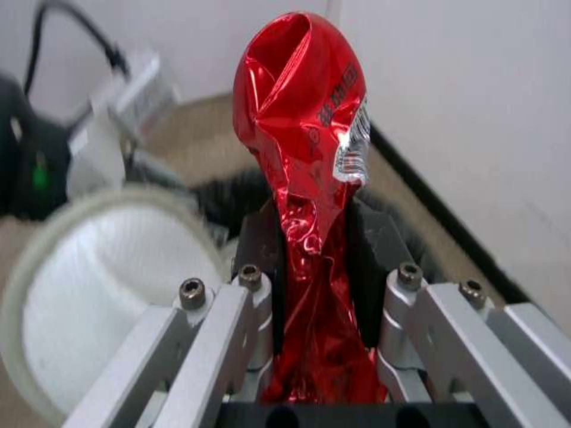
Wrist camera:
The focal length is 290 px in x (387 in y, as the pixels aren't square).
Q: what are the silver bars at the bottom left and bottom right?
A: they're the metal arms of the gripper.
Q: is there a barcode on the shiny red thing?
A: yes, there's a barcode on its right side.
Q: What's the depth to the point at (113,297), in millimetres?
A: 161mm
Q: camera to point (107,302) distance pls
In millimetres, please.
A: 161mm
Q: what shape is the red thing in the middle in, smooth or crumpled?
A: crumpled and squashed
